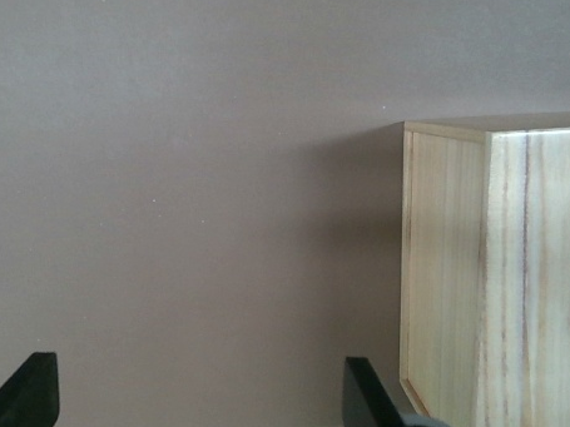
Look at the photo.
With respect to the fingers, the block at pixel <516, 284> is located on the right.
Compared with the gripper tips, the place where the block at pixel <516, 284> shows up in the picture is higher.
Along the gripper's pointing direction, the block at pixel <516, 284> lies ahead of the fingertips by 0.232 m.
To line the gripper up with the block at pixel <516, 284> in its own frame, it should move 0.245 m to the right and 0.027 m down.
